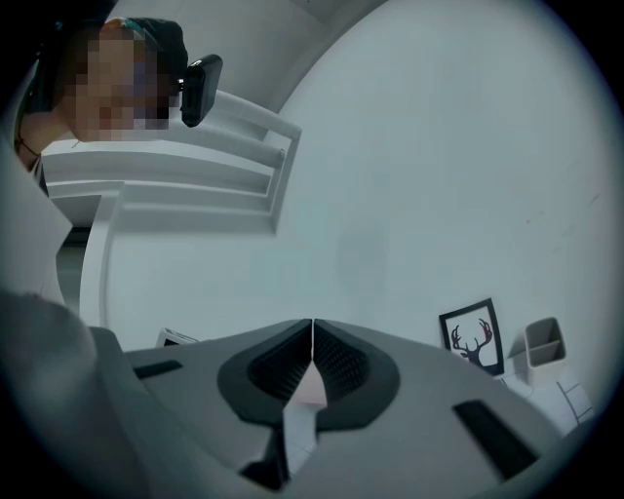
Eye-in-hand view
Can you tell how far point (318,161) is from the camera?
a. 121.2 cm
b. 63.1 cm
b. 63.1 cm
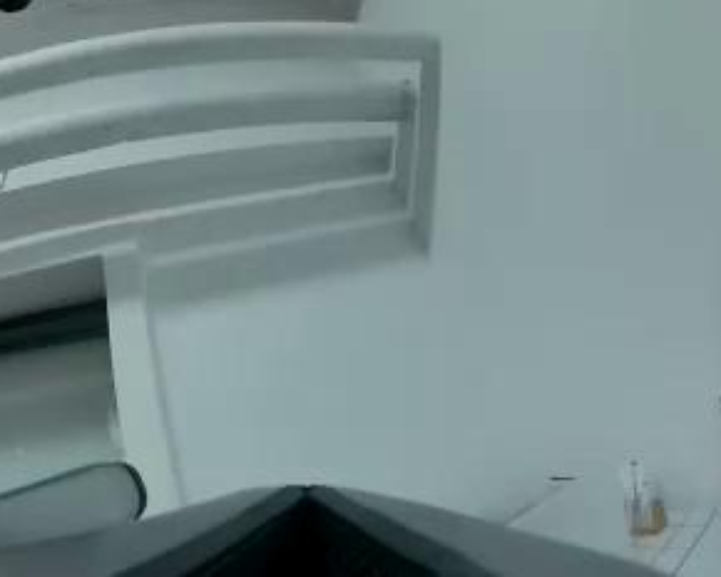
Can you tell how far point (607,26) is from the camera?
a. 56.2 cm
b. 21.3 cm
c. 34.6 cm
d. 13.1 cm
a. 56.2 cm
